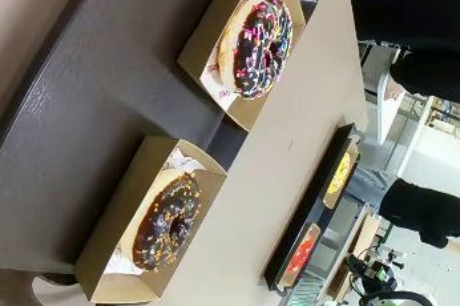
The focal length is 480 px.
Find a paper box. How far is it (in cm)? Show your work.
Location: (103, 288)
Endpoints: (107, 302), (192, 145)
Span in the image = √((192 − 107)² + (302 − 145)²) = 179 px
Actual span ≈ 14.9 cm
Distance from the camera = focal length × actual span / span in the image = 480 × 14.9 / 179 = 40.0 cm
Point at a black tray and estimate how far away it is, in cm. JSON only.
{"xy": [105, 85], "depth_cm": 31.2}
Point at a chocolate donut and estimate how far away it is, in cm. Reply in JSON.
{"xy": [259, 29], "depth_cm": 40.3}
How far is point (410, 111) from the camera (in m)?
3.839
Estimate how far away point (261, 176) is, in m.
0.676
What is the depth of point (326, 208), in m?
1.081
